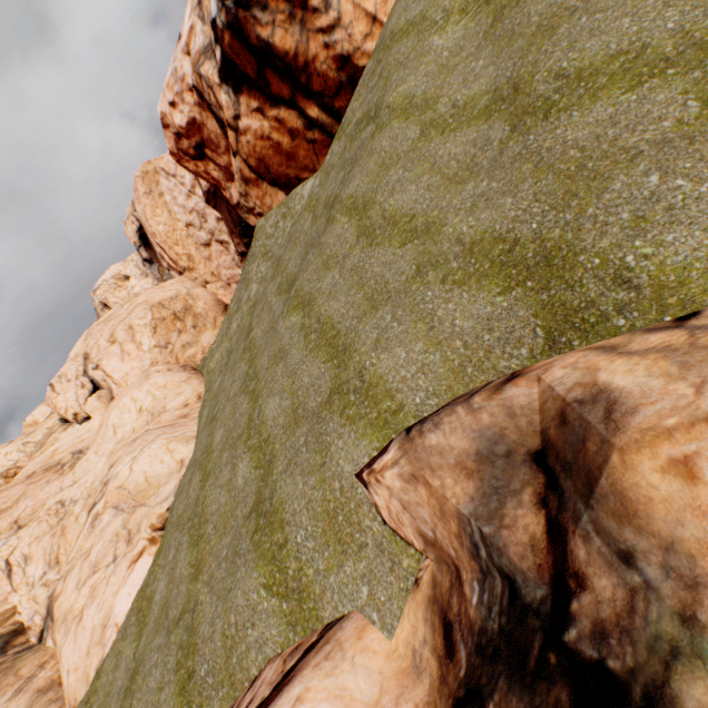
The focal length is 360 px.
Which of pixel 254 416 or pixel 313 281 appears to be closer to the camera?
pixel 254 416

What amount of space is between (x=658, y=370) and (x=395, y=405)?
12.0 feet

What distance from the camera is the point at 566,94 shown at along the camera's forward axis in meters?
5.80

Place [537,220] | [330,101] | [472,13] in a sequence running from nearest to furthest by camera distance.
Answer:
[537,220], [472,13], [330,101]

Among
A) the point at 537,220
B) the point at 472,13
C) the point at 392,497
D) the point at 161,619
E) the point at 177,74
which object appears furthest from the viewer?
the point at 177,74

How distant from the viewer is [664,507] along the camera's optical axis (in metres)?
2.17

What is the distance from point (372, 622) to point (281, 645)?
6.04 ft

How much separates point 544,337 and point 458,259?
7.90 ft

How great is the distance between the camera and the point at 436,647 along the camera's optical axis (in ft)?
12.4

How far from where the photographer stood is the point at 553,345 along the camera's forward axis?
4411mm

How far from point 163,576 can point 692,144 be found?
14131mm

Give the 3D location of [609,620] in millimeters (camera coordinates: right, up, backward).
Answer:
(1630, -1702, -2268)

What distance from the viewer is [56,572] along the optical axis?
1534 cm

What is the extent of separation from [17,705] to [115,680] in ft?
20.8

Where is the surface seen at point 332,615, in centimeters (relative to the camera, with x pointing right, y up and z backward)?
(-31, -377, -514)

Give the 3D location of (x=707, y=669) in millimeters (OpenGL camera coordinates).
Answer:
(1754, -1567, -1763)

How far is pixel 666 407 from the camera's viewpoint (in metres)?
2.36

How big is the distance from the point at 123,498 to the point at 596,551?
18.7 meters

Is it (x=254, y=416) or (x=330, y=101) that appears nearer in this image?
(x=254, y=416)

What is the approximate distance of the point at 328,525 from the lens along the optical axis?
566 centimetres

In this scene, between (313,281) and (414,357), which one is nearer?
(414,357)

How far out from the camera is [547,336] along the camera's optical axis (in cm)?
451

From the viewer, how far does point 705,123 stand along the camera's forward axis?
4.00 metres
